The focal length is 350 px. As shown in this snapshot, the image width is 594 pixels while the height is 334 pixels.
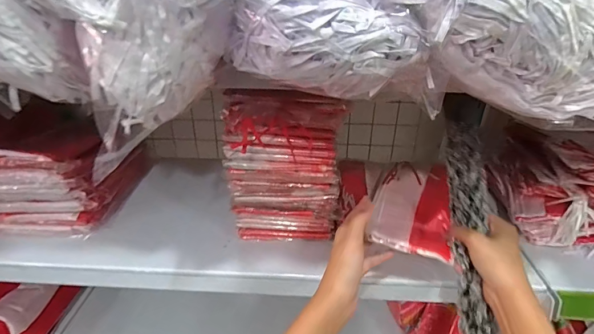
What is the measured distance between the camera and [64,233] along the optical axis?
562mm

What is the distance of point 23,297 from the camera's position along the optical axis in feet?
2.48

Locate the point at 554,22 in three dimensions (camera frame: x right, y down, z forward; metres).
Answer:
(0.153, -0.086, 0.209)

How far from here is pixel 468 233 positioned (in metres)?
0.40

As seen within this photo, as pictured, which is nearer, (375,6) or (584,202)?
(375,6)

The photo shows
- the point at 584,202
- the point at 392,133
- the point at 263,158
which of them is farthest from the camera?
the point at 392,133

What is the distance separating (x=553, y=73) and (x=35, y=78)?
0.37m

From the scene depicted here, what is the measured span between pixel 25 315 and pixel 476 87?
93.5 cm

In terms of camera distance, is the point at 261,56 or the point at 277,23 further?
the point at 261,56

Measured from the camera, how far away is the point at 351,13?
0.717ft

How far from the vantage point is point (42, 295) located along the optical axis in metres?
0.78

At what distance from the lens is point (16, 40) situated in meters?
0.25

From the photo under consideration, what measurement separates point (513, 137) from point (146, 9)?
0.68m

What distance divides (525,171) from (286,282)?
450 millimetres

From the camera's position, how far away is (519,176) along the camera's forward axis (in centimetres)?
60.0

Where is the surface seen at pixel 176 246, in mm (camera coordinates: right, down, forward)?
(-188, 124, 549)

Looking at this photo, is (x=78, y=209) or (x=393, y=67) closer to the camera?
(x=393, y=67)

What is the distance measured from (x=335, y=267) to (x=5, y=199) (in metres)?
0.50

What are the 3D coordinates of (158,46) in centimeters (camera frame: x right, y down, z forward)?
(-9.4, -8.2, 23.8)

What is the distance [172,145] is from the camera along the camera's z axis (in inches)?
32.77

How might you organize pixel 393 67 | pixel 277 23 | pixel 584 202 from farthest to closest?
1. pixel 584 202
2. pixel 393 67
3. pixel 277 23

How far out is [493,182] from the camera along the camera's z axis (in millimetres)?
654

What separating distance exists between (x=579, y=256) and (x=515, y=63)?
46.0cm
